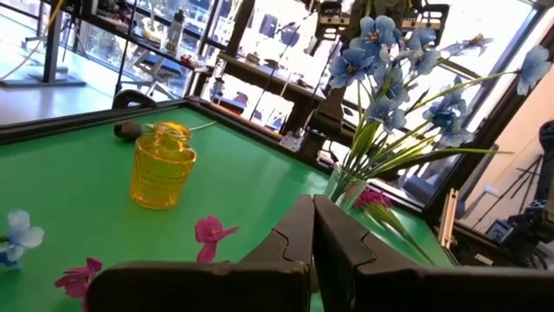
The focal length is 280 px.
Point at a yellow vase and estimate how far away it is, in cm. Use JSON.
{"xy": [164, 154], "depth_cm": 33.3}
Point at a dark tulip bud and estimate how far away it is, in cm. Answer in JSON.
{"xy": [127, 129], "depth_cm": 46.5}
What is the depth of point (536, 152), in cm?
279.4
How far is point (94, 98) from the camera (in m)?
2.78
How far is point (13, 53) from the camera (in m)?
2.87
